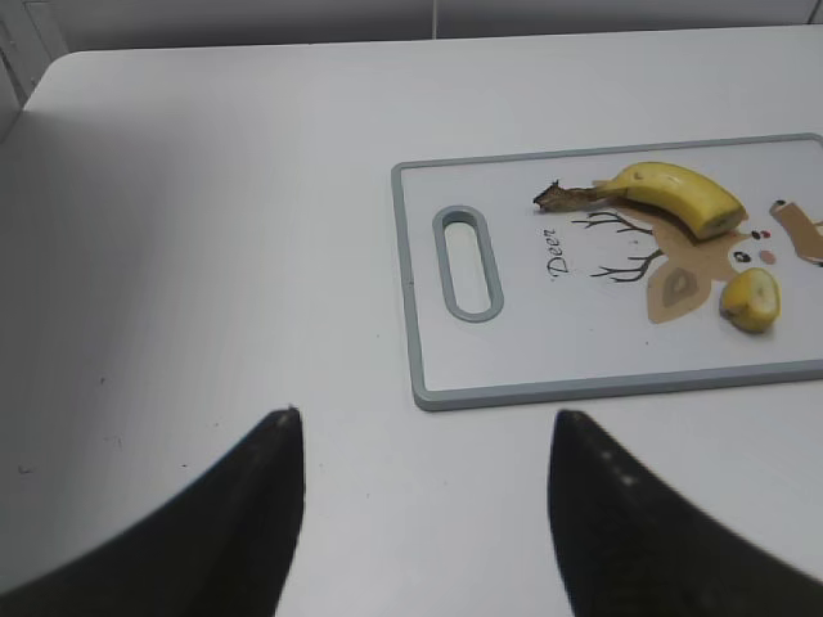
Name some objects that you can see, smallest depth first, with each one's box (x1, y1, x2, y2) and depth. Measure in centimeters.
1. yellow banana: [721, 267, 781, 333]; 39.6 cm
2. white cutting board: [392, 135, 823, 410]; 41.6 cm
3. yellow banana: [535, 162, 746, 239]; 44.1 cm

